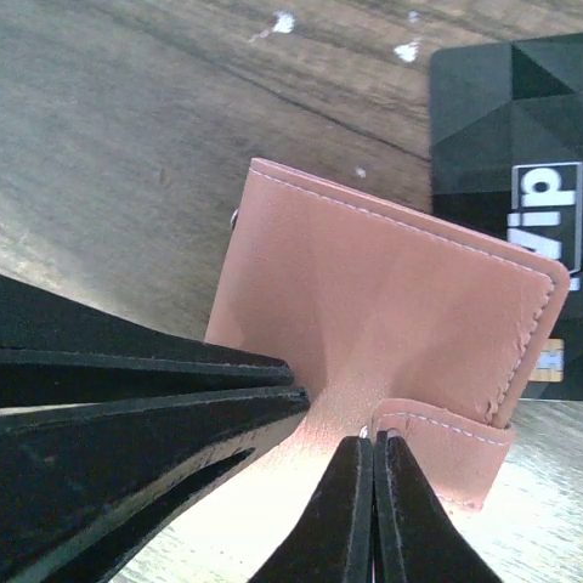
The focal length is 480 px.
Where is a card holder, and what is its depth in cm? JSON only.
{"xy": [409, 321], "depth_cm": 10.4}
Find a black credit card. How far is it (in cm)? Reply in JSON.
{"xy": [553, 130], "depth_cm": 10.8}
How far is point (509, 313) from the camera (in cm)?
9.8
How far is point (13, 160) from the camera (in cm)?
14.5
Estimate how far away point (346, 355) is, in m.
0.109
